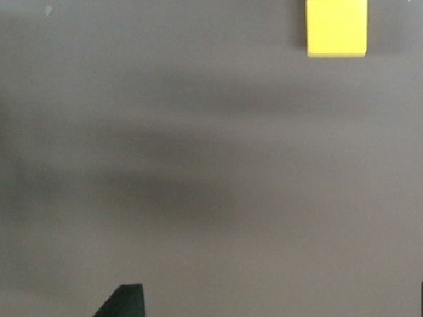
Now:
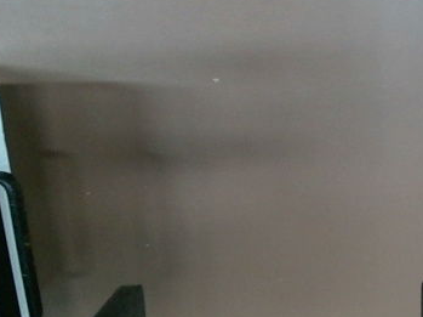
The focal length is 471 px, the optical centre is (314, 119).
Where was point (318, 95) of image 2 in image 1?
[168, 39]
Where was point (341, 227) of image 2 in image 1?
[194, 190]
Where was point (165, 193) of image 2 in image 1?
out of view
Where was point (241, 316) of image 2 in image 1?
[88, 272]
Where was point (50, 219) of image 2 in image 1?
out of view
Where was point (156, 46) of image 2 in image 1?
out of view
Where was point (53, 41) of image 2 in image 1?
out of view
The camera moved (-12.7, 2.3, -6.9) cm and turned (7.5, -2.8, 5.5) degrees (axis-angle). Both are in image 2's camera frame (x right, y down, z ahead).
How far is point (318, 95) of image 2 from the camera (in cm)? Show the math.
Same point in image 1: (168, 39)
Lens distortion: small
Without the rotation = (168, 39) rotated by (-7.5, 2.8, -5.5) degrees = (191, 115)
Shift in x = 191 − 318 = -127 px
Pixels from centre = 191 − 314 = -123 px
Depth = (focal length × move right − pixels from centre × move ahead) ÷ shift = (471 × (-12.7) − (-123) × (-6.9)) ÷ (-127) = (-5981.7 − 848.7) ÷ (-127) = -6830.4 ÷ (-127) = 53.8 cm
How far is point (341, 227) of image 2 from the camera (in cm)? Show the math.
Same point in image 1: (194, 190)
Lens distortion: small
Without the rotation = (194, 190) rotated by (-7.5, 2.8, -5.5) degrees = (225, 264)
Shift in x = 225 − 341 = -116 px
Pixels from centre = 225 − 314 = -89 px
Depth = (focal length × move right − pixels from centre × move ahead) ÷ shift = (471 × (-12.7) − (-89) × (-6.9)) ÷ (-116) = (-5981.7 − 614.1) ÷ (-116) = -6595.8 ÷ (-116) = 56.9 cm
